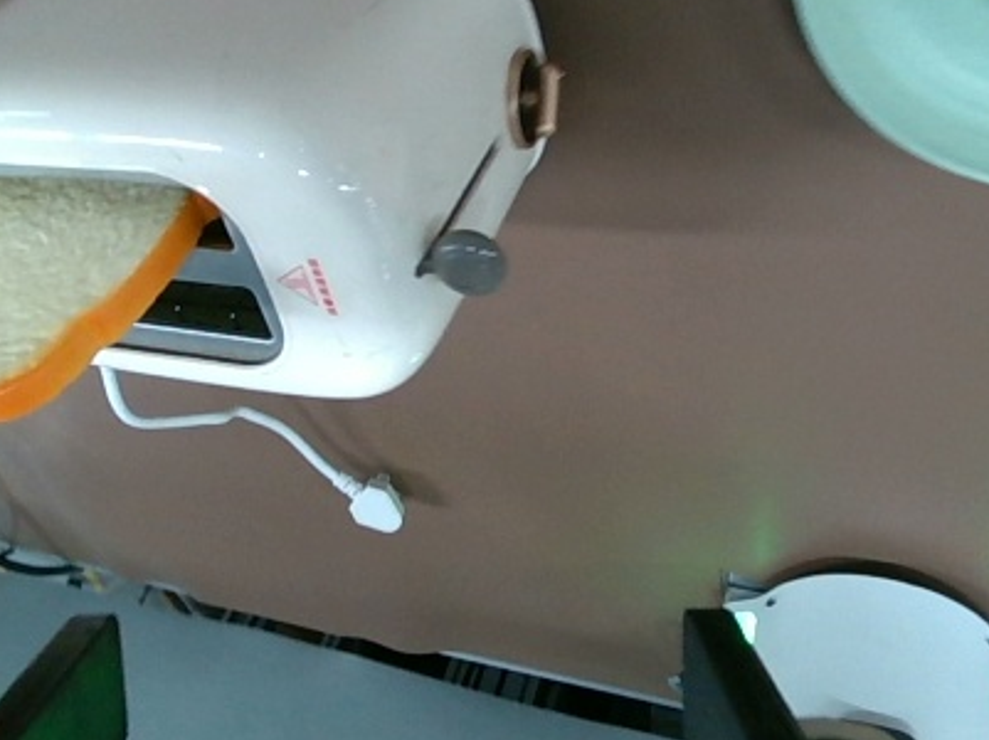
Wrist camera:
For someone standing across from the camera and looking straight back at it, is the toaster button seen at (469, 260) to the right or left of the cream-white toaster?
left

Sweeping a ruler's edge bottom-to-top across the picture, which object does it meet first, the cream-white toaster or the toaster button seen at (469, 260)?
the toaster button

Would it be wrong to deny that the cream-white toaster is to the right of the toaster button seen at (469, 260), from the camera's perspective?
no

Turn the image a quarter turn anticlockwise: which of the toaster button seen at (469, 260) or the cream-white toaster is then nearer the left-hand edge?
the cream-white toaster

